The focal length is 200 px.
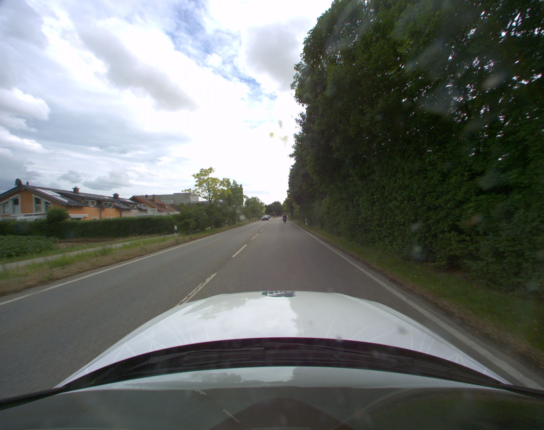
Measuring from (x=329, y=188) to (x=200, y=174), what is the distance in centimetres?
1531

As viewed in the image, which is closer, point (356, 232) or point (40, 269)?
point (40, 269)

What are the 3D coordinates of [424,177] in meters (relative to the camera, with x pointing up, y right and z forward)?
(0.91, 3.77, 5.18)

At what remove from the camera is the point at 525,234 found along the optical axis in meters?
3.17

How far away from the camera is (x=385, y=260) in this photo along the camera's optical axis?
6066 mm

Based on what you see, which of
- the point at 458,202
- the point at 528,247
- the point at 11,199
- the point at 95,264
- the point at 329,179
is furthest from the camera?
the point at 11,199

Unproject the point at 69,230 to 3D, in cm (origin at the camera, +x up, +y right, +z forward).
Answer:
(-168, -2106, 2075)

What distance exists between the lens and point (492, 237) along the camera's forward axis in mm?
3713

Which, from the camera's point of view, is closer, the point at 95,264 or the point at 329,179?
the point at 95,264

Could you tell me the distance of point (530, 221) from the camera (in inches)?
121

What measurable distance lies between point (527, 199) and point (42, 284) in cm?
999

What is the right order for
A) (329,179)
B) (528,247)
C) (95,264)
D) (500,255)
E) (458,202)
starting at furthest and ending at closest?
(329,179) > (95,264) > (458,202) > (500,255) > (528,247)

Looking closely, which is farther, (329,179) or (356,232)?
(329,179)

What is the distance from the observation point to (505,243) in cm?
348

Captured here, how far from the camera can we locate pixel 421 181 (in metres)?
5.05

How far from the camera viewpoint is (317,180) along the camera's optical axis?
38.7 feet

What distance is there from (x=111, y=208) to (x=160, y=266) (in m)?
37.1

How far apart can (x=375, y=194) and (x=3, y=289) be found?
32.6ft

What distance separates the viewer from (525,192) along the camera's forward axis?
3.13 meters

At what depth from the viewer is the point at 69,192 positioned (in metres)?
31.2

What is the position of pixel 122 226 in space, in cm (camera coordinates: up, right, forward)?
(-125, -1581, 2100)

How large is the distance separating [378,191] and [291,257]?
3.83 meters

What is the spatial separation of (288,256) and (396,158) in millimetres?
4649
